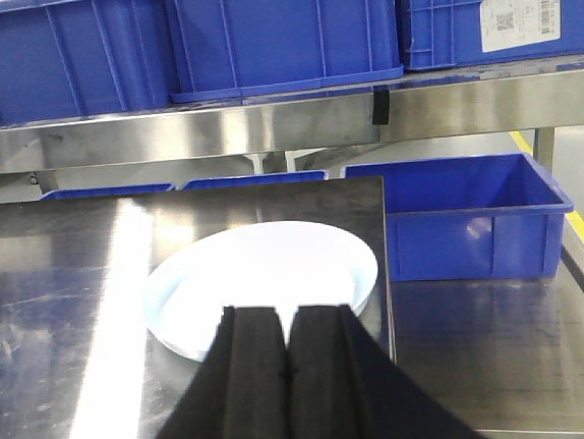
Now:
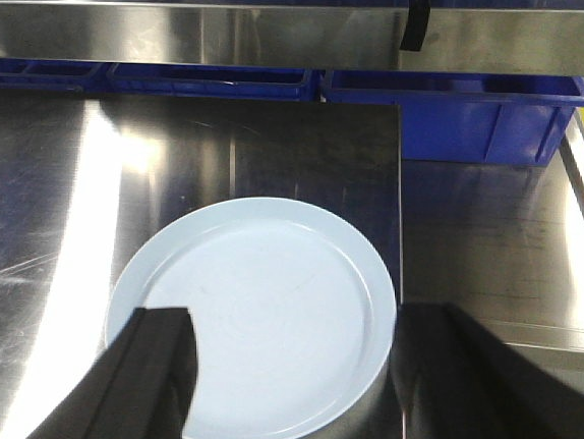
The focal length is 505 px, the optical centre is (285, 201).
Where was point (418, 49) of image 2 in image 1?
[386, 122]
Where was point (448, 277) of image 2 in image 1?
[472, 378]
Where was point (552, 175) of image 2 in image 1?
[561, 283]
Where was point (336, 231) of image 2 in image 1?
[328, 241]
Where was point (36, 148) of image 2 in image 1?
[87, 226]
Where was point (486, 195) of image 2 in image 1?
[500, 303]
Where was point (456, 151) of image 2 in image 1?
[463, 265]
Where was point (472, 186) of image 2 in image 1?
[485, 297]
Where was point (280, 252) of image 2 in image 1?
[283, 261]
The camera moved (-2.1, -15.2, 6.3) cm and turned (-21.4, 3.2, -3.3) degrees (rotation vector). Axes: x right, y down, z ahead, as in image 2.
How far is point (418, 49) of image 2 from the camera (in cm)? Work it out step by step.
Match in image 1: (386, 122)
Lens distortion: small
Corrected for the turn = (386, 122) rotated by (21.4, -3.2, 3.3) degrees = (380, -85)
Disparity in y = -85 - 49 = -134 px
Pixels from centre = -85 - 201 = -286 px
Depth = (focal length * move down - pixels from centre * move ahead) / disparity = (505 * (-15.2) - (-286) * 6.3) / (-134) = (-7676 - (-1801.8)) / (-134) = -5874.2 / (-134) = 43.8 cm
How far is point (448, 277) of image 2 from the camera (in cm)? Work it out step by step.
Match in image 1: (472, 378)
Lens distortion: small
Corrected for the turn = (472, 378) rotated by (21.4, -3.2, 3.3) degrees = (426, 190)
Disparity in y = 190 - 277 = -87 px
Pixels from centre = 190 - 201 = -11 px
Depth = (focal length * move down - pixels from centre * move ahead) / disparity = (505 * (-15.2) - (-11) * 6.3) / (-87) = (-7676 - (-69.3)) / (-87) = -7606.7 / (-87) = 87.4 cm
